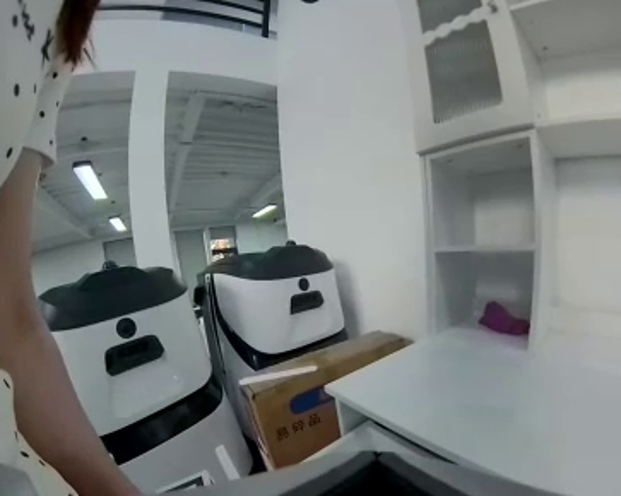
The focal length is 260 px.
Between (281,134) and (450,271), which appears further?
(281,134)

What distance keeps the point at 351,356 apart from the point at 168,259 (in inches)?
48.74

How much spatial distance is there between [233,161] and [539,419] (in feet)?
13.456

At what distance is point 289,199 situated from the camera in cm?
186.1

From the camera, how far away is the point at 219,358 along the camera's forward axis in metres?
1.108

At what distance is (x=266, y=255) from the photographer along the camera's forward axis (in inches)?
41.75

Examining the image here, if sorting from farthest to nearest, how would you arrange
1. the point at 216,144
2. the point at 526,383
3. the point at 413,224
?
the point at 216,144, the point at 413,224, the point at 526,383

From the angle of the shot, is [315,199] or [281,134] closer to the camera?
[315,199]

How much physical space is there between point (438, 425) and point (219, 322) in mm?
992

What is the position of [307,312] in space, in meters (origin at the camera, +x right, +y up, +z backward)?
(-0.019, -0.259, -1.053)

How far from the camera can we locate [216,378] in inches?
34.30

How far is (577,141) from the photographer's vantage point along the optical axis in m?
0.392

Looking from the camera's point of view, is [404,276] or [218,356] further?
[218,356]

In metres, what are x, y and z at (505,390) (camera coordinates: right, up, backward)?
(0.322, -0.228, -0.305)

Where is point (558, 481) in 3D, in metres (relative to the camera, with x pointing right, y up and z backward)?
(0.255, -0.236, -0.115)

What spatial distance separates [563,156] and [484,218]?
0.969 feet

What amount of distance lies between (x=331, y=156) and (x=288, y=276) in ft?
2.361

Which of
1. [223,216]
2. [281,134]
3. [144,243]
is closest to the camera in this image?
[144,243]

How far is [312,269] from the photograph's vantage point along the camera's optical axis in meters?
1.108

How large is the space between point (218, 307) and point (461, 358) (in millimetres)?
957

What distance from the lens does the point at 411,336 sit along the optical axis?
96.0cm

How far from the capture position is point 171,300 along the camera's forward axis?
779mm

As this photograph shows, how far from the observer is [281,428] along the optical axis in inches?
25.59
